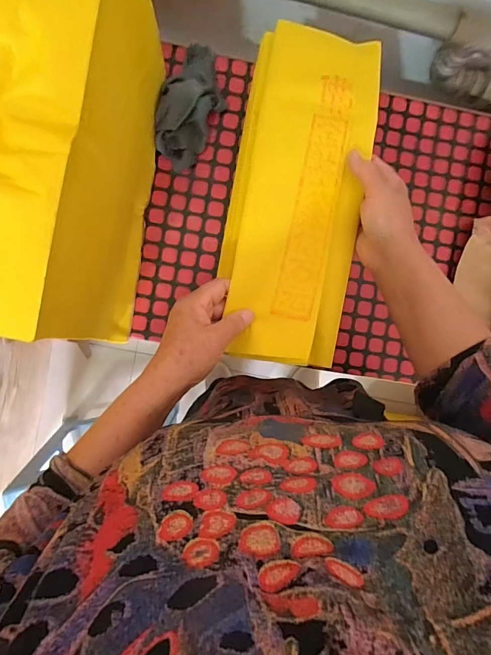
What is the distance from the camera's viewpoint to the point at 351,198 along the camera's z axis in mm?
393

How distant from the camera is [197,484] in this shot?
0.729ft

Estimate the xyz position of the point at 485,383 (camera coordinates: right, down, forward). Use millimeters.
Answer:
(201, 46, 315)

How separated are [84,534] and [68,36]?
1.181 feet

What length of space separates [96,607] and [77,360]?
4.077ft

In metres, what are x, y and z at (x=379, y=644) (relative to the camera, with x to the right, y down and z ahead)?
(0.049, 0.117, 0.139)

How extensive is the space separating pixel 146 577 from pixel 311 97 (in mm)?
436

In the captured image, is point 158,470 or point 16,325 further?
point 16,325

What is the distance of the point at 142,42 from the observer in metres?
0.397

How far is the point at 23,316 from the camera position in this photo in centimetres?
29.6

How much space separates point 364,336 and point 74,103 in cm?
43.9

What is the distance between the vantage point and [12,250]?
291 mm

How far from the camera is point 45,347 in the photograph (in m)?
1.212

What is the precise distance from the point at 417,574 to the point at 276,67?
0.454 m

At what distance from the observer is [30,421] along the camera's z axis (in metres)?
1.193

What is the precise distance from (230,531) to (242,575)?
0.024m

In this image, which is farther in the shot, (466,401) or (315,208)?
(315,208)

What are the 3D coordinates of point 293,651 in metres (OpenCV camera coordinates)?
(0.018, 0.121, 0.141)

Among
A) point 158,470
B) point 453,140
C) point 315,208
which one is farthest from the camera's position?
point 453,140

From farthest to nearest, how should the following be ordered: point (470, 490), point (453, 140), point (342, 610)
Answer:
point (453, 140), point (470, 490), point (342, 610)

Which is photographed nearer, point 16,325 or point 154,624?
point 154,624

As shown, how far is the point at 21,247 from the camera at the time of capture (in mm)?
290

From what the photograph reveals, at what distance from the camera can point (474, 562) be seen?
17.2 cm
